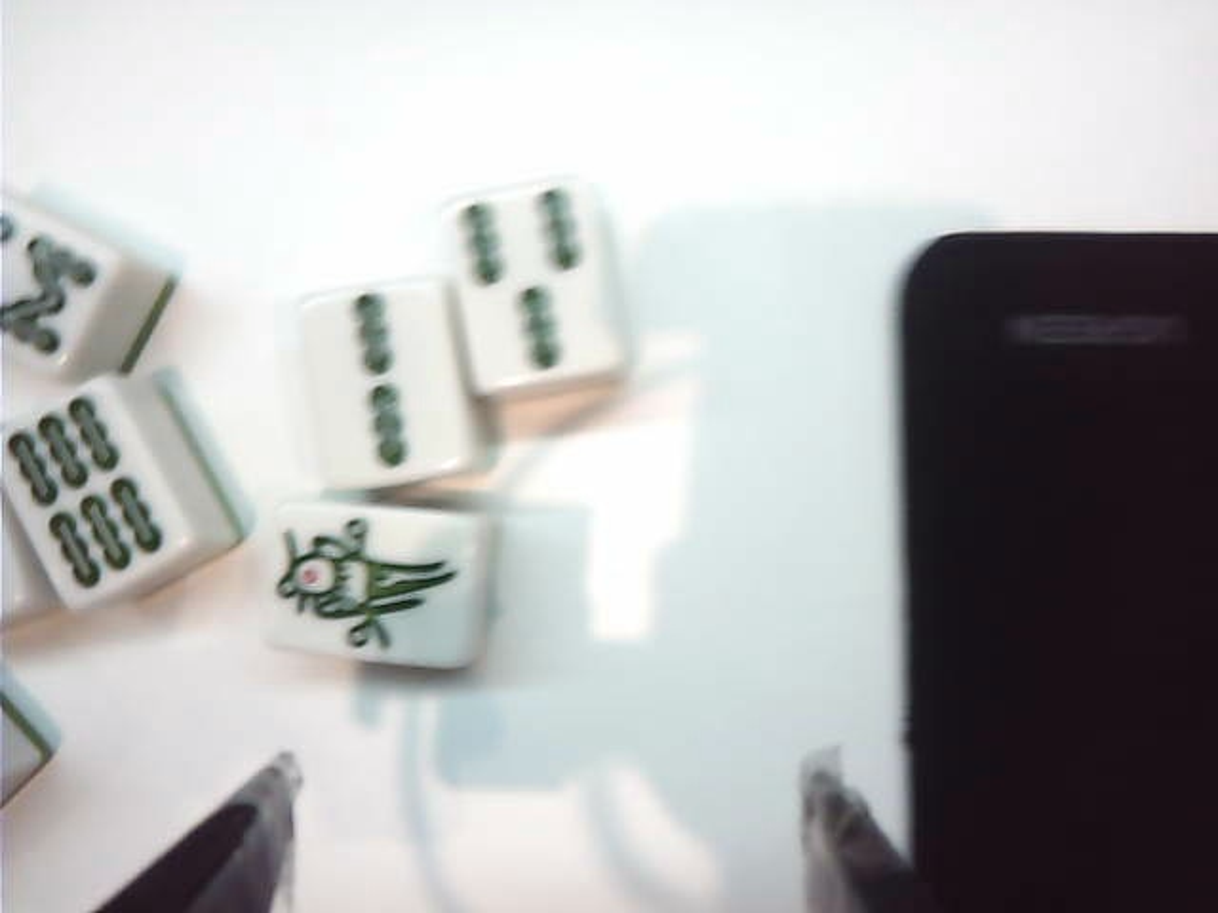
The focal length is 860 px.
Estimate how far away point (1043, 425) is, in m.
0.19
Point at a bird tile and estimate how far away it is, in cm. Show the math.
Pixel: (373, 582)
Edges: (265, 572), (485, 594)
Size in the image = sqrt((485 - 265)^2 + (594 - 572)^2) = 221 px
Physical size ≈ 4.7 cm
Depth = focal length * physical size / size in the image = 860 * 4.7 / 221 = 18.3 cm
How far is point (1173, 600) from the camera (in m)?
0.19
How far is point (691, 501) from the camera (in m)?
0.20
